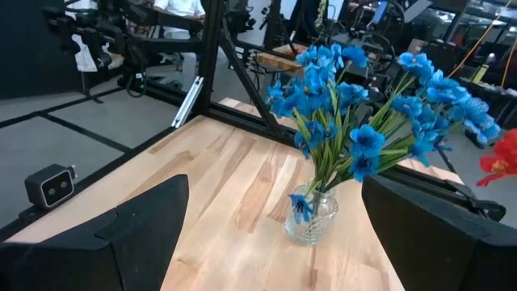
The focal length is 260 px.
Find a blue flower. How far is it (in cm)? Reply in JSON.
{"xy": [368, 141], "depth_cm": 26.4}
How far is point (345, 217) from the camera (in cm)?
50.5
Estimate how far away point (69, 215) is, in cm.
37.3
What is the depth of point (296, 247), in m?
0.415
